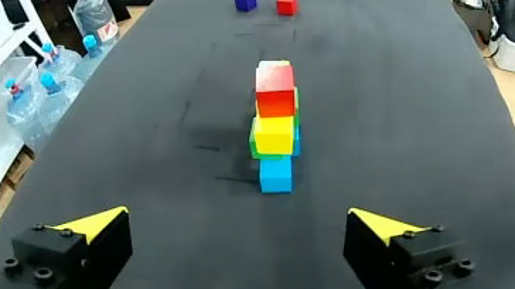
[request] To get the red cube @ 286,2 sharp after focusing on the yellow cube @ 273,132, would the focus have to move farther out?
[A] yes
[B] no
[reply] [A]
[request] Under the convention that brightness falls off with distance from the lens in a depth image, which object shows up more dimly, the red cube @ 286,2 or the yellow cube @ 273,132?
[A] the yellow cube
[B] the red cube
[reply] [B]
